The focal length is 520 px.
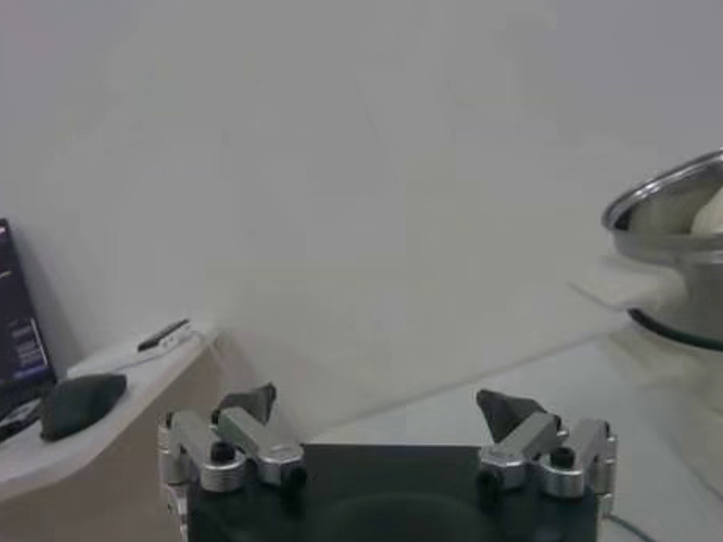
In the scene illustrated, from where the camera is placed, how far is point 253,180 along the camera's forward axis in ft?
2.256

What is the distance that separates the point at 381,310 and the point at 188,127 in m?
0.356

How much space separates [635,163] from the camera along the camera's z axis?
0.639 meters

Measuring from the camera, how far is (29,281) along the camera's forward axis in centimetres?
74.8

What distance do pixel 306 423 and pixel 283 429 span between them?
3.8cm

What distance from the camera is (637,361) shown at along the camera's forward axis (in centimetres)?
36.6

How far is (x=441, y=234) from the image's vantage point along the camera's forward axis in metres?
0.681

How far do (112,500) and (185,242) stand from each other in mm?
452

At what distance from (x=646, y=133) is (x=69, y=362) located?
86.2cm

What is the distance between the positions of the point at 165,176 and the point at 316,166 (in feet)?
0.683

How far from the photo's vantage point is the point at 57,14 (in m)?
0.664

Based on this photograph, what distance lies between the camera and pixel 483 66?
0.630m

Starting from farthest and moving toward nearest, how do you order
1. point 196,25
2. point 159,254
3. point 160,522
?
point 160,522 > point 159,254 > point 196,25

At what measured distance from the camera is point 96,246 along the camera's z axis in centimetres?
73.0

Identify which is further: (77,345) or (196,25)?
(77,345)

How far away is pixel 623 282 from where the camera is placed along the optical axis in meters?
0.336

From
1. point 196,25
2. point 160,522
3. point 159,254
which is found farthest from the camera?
point 160,522

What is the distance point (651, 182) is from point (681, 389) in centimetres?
19.8

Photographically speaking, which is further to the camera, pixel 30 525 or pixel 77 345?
pixel 30 525

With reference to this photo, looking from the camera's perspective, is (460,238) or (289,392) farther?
(289,392)

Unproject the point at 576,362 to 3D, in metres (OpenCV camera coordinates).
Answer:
(0.270, 0.115, 0.648)

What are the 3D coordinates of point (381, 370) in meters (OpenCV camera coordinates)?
(0.029, 0.141, 0.731)

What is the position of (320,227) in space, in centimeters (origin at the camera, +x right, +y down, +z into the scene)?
(-5.5, -5.8, 69.3)
